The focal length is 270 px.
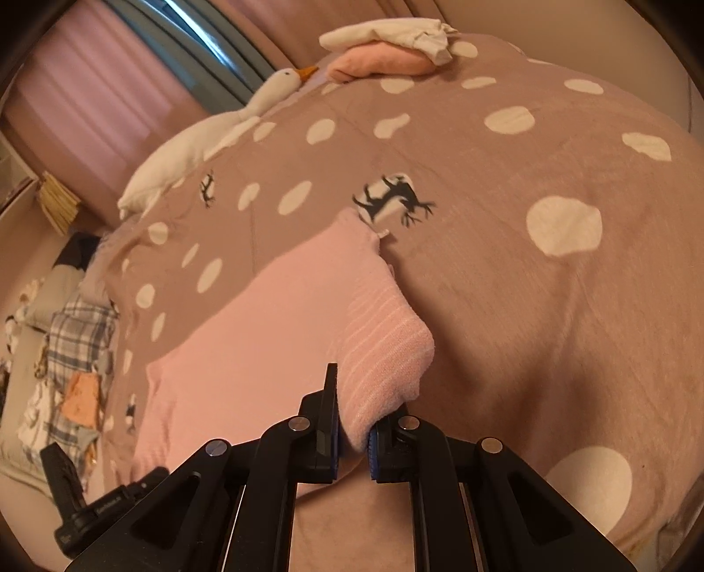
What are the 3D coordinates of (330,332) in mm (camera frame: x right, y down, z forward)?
(-17, 24, 209)

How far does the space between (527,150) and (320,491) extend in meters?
0.352

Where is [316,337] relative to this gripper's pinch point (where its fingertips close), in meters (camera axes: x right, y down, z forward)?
(-0.029, -0.008, 0.086)

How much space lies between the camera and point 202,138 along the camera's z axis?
0.640m

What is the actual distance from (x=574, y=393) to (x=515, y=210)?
0.483 feet

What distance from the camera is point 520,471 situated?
0.170 ft

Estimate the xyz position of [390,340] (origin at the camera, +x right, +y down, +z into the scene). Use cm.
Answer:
(1.3, 1.3, 9.1)

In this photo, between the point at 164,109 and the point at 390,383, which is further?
the point at 164,109

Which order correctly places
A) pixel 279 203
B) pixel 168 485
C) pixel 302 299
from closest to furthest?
1. pixel 168 485
2. pixel 302 299
3. pixel 279 203

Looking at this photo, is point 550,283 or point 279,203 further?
point 279,203

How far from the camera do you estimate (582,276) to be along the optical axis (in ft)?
0.418

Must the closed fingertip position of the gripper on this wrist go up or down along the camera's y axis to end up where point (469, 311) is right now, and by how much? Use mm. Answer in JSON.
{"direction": "up", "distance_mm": 30}

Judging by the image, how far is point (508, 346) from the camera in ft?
0.461

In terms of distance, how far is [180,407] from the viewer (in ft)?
0.867

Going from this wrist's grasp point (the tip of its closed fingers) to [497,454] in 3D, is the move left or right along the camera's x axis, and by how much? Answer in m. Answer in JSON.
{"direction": "right", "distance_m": 0.040}

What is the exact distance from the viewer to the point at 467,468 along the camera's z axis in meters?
0.063

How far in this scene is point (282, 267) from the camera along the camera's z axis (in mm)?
283

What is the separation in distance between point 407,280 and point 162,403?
1.127ft

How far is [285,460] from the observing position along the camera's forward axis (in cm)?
6.3

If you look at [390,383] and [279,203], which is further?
[279,203]

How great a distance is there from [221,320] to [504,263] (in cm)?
30.2

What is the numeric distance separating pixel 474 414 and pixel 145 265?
806 millimetres

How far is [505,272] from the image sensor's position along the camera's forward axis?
0.164m

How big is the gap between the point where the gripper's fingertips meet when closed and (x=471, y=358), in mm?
75

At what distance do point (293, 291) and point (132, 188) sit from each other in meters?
0.807

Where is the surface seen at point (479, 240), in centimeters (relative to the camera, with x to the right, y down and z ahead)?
(9.8, -4.7, 18.8)

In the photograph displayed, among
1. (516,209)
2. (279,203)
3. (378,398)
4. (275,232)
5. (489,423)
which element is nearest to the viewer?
(378,398)
